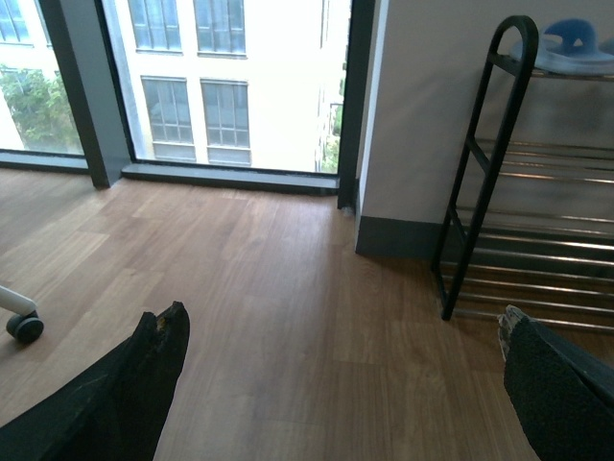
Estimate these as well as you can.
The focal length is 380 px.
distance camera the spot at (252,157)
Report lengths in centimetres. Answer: about 148.2 cm
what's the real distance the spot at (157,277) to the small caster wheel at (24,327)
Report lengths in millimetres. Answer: about 267 mm
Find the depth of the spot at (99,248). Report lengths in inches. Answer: about 39.0 in
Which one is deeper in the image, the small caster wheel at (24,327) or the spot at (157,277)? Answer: the spot at (157,277)
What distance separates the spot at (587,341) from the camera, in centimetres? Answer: about 74.0 cm
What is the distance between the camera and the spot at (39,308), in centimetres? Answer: about 80.1 cm
